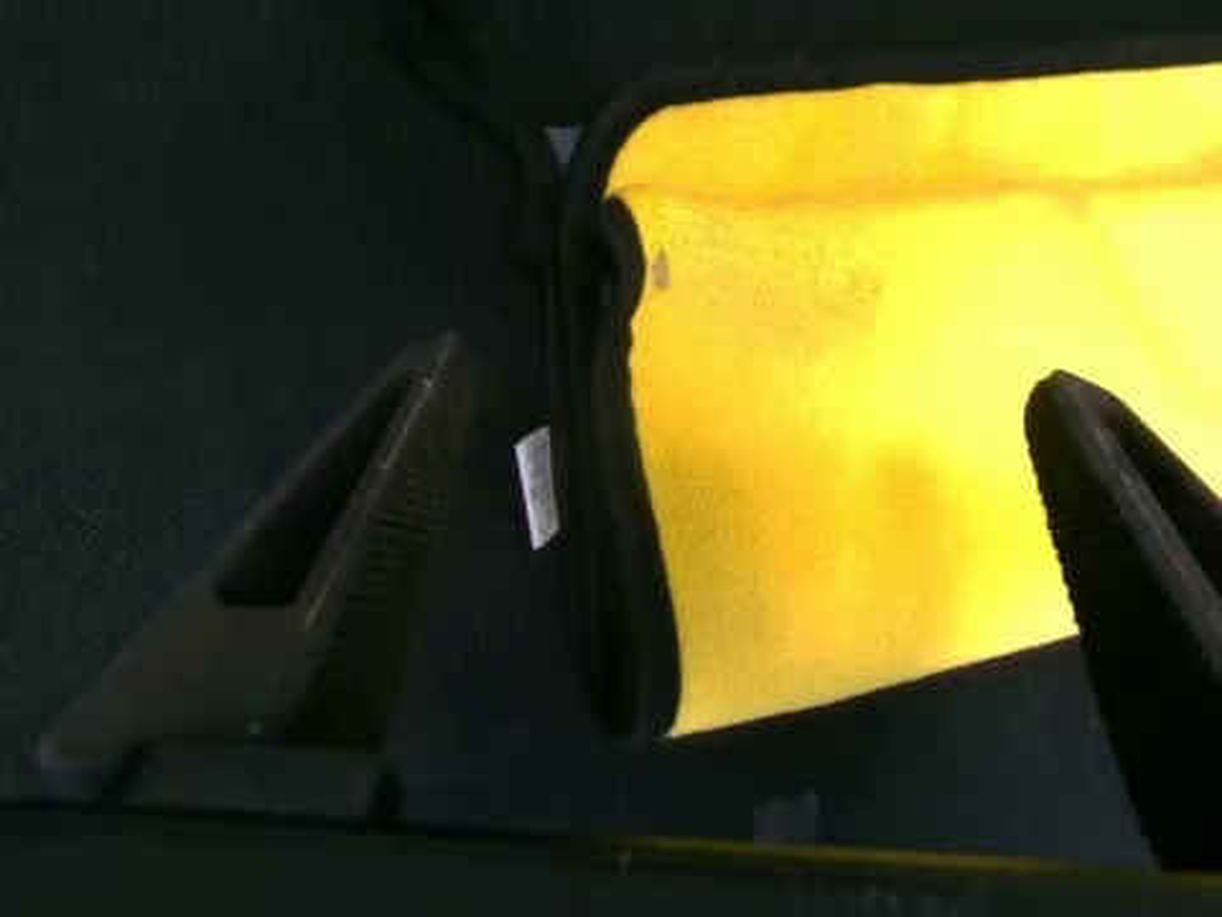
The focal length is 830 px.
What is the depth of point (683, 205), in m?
0.176
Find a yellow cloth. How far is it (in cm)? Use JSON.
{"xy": [866, 304], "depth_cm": 18.8}
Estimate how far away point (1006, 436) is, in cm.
19.5
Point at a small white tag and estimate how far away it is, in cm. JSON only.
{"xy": [533, 454], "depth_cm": 18.4}
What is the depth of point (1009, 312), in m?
0.199
